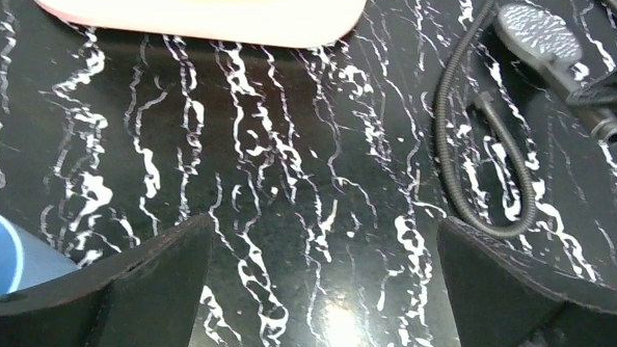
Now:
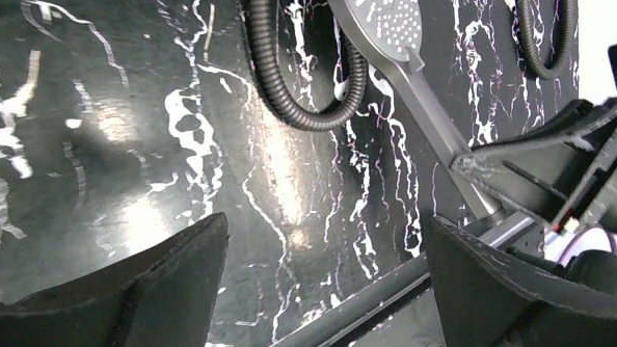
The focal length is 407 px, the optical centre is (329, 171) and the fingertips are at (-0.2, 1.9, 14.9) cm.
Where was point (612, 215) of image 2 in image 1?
out of view
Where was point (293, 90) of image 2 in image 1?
[474, 213]
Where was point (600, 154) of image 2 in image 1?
out of view
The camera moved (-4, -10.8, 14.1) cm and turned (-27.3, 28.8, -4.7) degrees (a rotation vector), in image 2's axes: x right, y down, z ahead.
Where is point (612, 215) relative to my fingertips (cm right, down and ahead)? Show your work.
Match in image 1: out of view, so can't triangulate
Depth: about 28.4 cm
Right of the camera: about 20.0 cm
Down from the camera: about 3.2 cm
Offset = (right, down, depth) - fingertips = (20.0, 3.2, 28.4) - (-0.2, 1.9, 14.9) = (20.2, 1.3, 13.5) cm
Between the fingers? no
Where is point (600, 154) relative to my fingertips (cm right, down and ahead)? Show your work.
Match in image 1: out of view, so can't triangulate
Depth: about 26.7 cm
Right of the camera: about 18.1 cm
Down from the camera: about -1.1 cm
Offset = (right, down, depth) - fingertips = (18.1, -1.1, 26.7) - (-0.2, 1.9, 14.9) = (18.3, -3.0, 11.8) cm
Between the fingers? no
